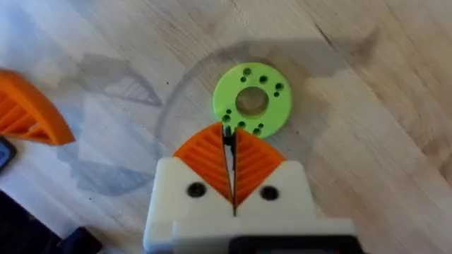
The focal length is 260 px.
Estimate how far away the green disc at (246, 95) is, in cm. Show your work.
True size ~ 8.6 cm
Edges: (215, 87), (290, 108)
Size in pixels = sqrt((290 - 215)**2 + (108 - 87)**2) = 78 px
Distance = focal length * true size / size in pixels = 260 * 8.6 / 78 = 28.7 cm
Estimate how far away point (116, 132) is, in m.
0.33
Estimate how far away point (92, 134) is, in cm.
33.0
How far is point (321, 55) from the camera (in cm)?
28.9
